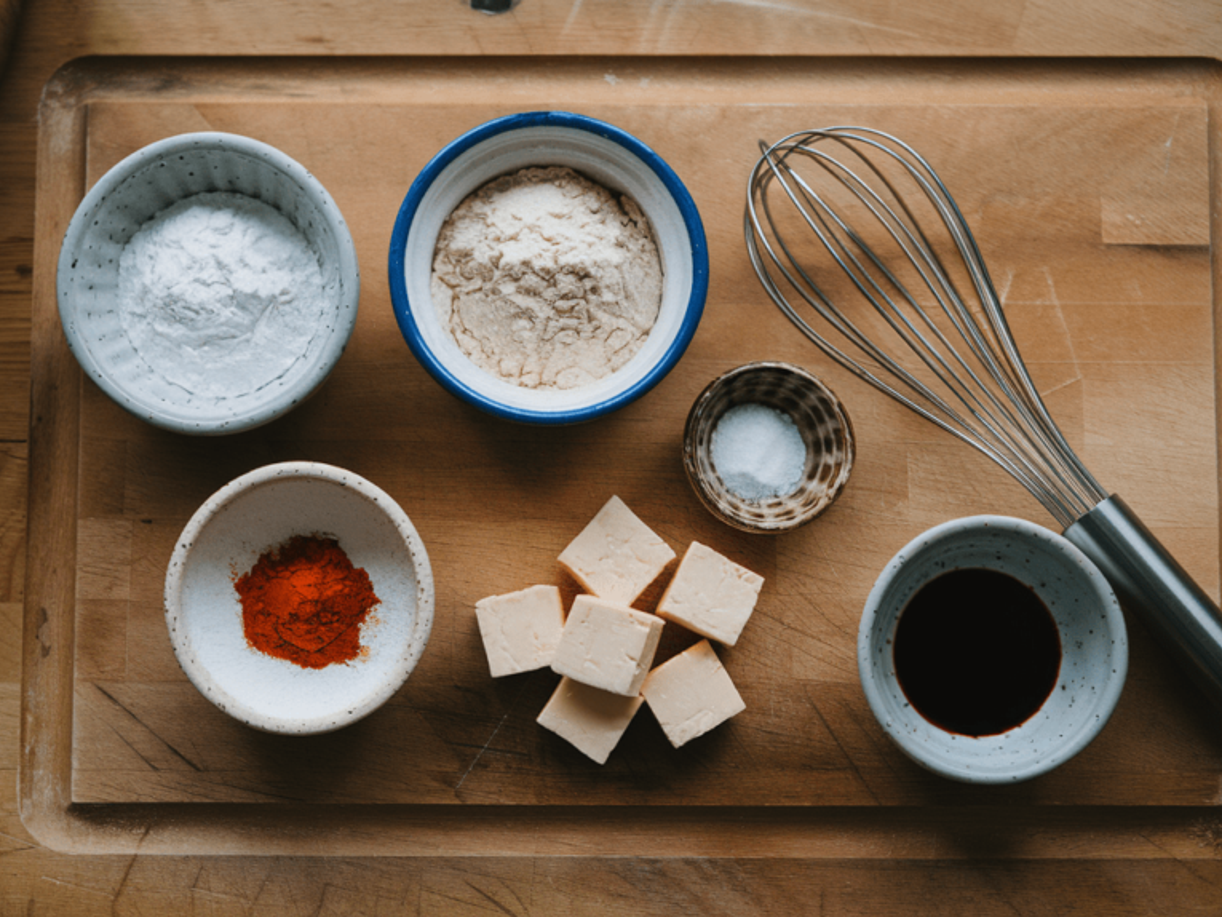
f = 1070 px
What is the true 3D distance from the white ceramic bowl at (595, 163) to the whisk wire loop at (948, 357), in inches? Just the number. 6
Where along the depth axis is the gray ceramic bowl at (138, 208), counting from the camera, in inches? Just the number. 14
Give me the depth of pixel (146, 379). (Unit: inches) Just the number. 14
Distance of the tofu cube at (615, 555) from the lens, in inches? Just the number. 14
23 in — is the small woven bowl at (810, 425) closer than that to the camera? True or false? True.
